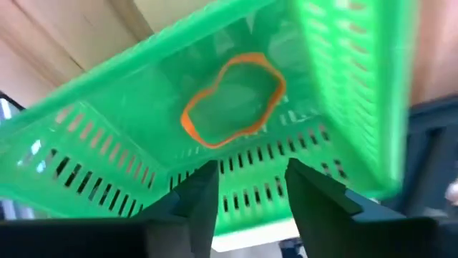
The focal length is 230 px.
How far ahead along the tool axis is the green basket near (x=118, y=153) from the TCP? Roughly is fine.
roughly 3 cm
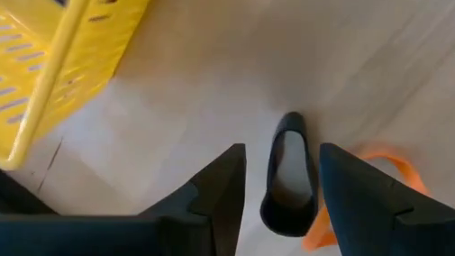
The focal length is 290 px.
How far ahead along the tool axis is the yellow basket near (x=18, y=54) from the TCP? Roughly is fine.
roughly 4 cm
